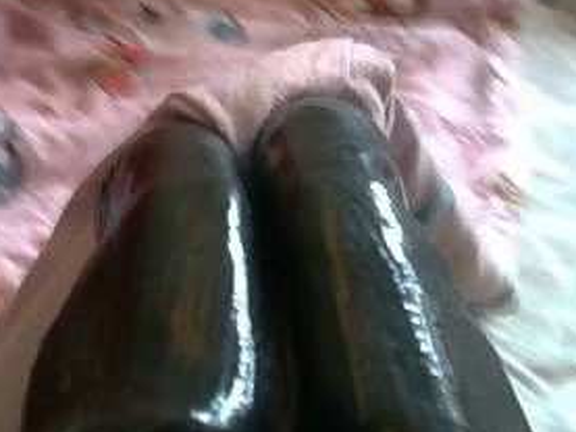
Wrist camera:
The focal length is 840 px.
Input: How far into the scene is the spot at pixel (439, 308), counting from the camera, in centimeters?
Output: 6.5
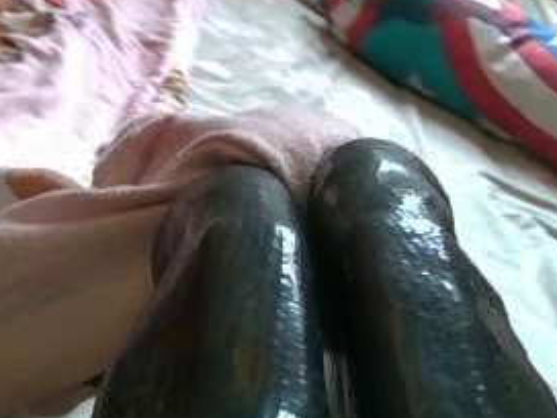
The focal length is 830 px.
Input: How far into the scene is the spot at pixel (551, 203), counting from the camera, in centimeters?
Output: 118.0
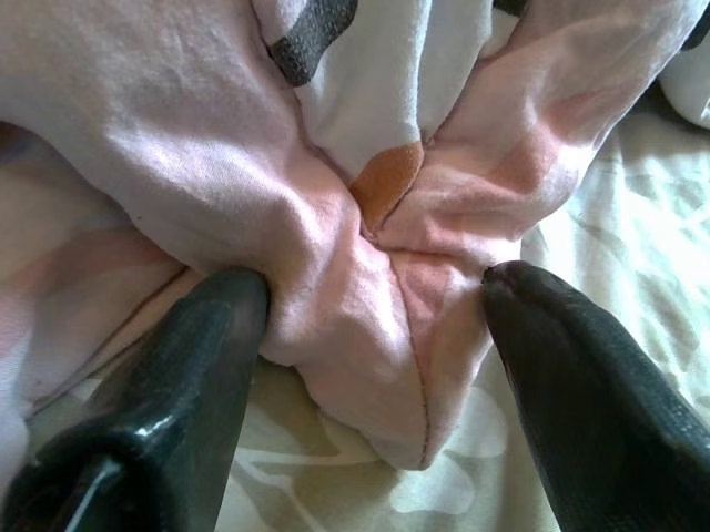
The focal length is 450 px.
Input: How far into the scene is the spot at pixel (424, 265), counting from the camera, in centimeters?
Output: 10.2
